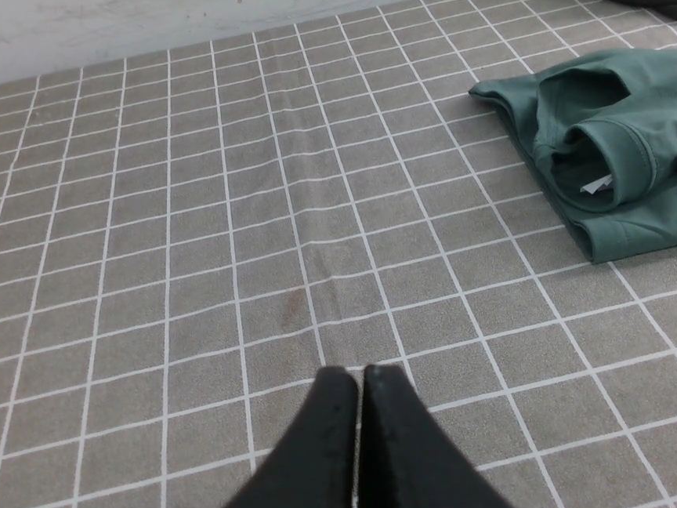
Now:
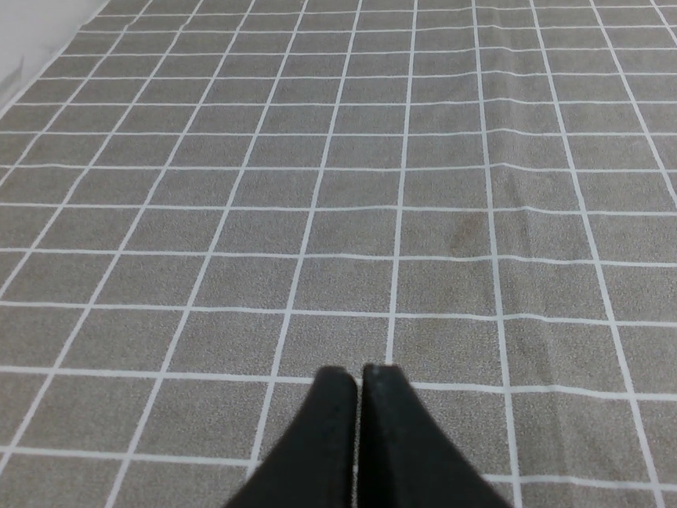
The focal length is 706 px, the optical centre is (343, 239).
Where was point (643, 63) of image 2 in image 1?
[405, 121]
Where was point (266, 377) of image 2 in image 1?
[159, 477]
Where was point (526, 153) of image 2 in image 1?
[326, 226]
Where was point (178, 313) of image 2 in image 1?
[75, 443]
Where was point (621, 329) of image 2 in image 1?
[410, 361]
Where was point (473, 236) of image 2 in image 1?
[297, 311]
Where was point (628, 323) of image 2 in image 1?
[415, 355]
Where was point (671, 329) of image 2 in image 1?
[444, 352]
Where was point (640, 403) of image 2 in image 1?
hidden
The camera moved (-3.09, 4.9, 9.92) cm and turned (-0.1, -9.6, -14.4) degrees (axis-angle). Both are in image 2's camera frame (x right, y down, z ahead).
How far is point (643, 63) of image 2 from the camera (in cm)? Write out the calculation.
In image 1: (405, 121)
Lens distortion: small
With the camera's turn undone = (405, 121) rotated by (0.1, 9.6, 14.4) degrees = (555, 151)
Shift in x = 555 - 643 = -88 px
Pixels from centre = 555 - 343 = 212 px
Depth = (focal length * move right - pixels from centre * move ahead) / shift = (706 * (-3.09) - 212 * 9.92) / (-88) = (-2181.54 - 2103.04) / (-88) = -4284.58 / (-88) = 48.7 cm
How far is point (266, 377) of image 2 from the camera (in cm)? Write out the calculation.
In image 1: (159, 477)
Lens distortion: small
With the camera's turn undone = (159, 477) rotated by (0.1, 9.6, 14.4) degrees = (229, 430)
Shift in y = 430 - 377 = 53 px
Pixels from centre = 430 - 239 = 191 px
Depth = (focal length * move down - pixels from centre * move ahead) / shift = (706 * 4.9 - 191 * 9.92) / 53 = (3459.4 - 1894.72) / 53 = 1564.68 / 53 = 29.5 cm
